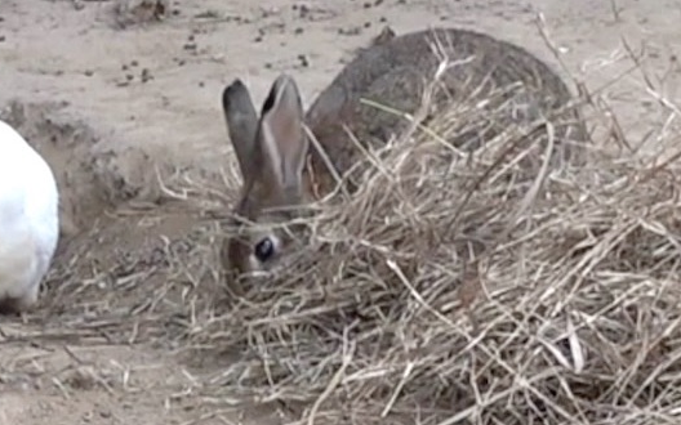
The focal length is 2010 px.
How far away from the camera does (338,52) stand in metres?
5.74

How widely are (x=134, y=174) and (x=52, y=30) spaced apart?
1209 mm

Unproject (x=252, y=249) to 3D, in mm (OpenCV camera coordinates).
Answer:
(-176, 73, 4006)

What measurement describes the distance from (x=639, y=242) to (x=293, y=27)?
2.54m

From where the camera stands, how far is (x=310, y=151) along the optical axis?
4444mm

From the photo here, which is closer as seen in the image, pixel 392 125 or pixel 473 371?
pixel 473 371

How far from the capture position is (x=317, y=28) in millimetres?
5991

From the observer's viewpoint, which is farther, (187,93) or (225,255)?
(187,93)

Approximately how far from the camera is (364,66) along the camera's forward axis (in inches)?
186

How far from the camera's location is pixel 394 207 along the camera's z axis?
380 centimetres

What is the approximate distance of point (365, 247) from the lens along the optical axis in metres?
3.74

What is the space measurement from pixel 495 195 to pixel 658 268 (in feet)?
1.22

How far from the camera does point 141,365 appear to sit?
3716 millimetres

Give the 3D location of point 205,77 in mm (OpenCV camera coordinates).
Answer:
(-373, -373, 5552)

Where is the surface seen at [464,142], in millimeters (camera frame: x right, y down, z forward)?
(253, -143, 4115)

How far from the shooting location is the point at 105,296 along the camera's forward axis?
4.50 metres

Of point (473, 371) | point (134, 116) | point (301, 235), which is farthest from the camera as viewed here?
point (134, 116)

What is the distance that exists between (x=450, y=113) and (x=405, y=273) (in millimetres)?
617

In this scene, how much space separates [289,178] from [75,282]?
0.80m

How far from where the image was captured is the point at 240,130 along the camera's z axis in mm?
4379

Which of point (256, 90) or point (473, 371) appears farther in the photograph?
point (256, 90)

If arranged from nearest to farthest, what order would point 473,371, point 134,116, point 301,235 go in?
point 473,371 < point 301,235 < point 134,116

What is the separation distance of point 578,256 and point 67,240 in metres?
1.92
